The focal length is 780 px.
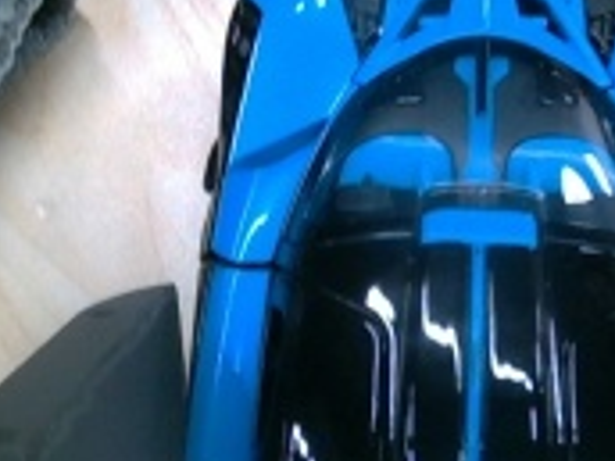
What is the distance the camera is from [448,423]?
2.51 inches

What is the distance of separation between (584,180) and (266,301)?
0.039 metres

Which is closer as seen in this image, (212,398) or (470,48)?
(212,398)

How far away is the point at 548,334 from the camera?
0.217ft

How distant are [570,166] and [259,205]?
3.7 centimetres

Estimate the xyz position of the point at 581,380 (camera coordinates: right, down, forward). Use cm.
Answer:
(2.4, 1.3, 6.5)

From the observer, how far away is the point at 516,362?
2.56 inches

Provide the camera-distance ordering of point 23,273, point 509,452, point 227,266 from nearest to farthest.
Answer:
point 509,452
point 227,266
point 23,273

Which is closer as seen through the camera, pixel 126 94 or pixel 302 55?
pixel 302 55

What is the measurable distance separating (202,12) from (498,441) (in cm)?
9.9

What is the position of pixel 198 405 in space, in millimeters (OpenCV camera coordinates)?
(-10, 17, 76)

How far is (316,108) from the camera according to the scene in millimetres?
99

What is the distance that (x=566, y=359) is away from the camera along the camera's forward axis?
0.065m

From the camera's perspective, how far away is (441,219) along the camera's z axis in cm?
7.5

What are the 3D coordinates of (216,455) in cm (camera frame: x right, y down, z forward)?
(-0.8, 2.1, 7.3)

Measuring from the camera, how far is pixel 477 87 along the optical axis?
9.5 cm

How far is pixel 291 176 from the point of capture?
95mm

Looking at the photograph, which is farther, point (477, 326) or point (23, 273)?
point (23, 273)

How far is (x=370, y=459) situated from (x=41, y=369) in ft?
0.103

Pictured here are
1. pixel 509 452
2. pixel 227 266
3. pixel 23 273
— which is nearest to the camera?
pixel 509 452

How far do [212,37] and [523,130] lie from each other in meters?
0.064

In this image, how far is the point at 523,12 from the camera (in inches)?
3.95
